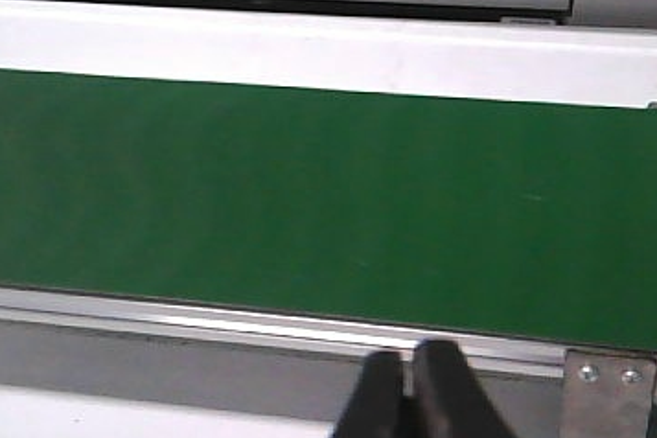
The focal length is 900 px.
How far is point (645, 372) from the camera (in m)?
0.339
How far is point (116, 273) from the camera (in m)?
0.379
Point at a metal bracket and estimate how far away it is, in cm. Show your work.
Location: (606, 409)
Edges: (563, 403), (651, 411)
Apparent span = √((651 - 563)² + (411 - 403)²) = 88 px
Actual span ≈ 3.3 cm
Distance from the camera = focal length × actual span / apparent span = 900 × 3.3 / 88 = 33.8 cm
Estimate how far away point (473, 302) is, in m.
0.358
